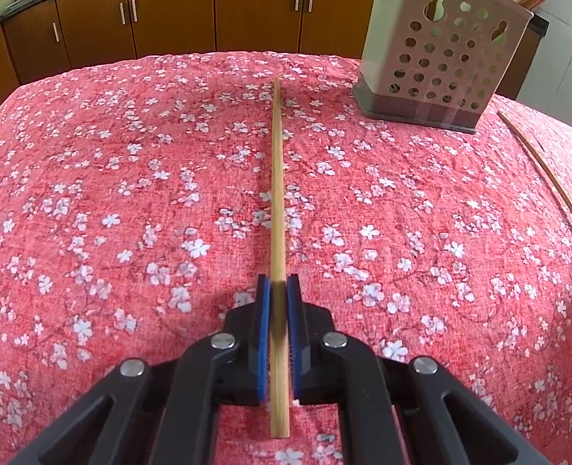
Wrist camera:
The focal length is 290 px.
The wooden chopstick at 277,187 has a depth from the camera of 16.2 centimeters.
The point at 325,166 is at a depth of 18.4 centimeters.
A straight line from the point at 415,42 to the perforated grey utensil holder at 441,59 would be 2.8 centimeters long.
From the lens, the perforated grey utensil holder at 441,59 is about 17.6 centimeters away.
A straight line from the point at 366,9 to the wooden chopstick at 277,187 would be 131.2 centimeters long.
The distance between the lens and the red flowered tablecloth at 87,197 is 15.2 centimeters.
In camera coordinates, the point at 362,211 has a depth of 16.4 centimeters.
